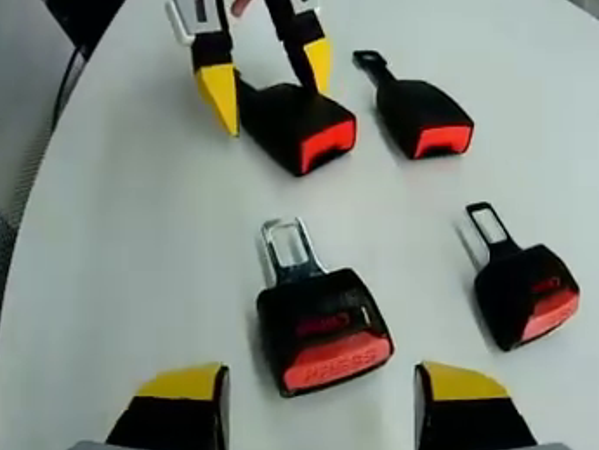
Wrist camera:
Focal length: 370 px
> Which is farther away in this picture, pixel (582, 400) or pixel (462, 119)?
pixel (462, 119)
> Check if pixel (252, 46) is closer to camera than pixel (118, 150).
no
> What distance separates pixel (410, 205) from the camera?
approx. 0.214m
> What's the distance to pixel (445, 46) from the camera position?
approx. 0.361m
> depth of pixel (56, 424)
approx. 0.124m
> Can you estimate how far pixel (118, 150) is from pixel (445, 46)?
approx. 0.353m
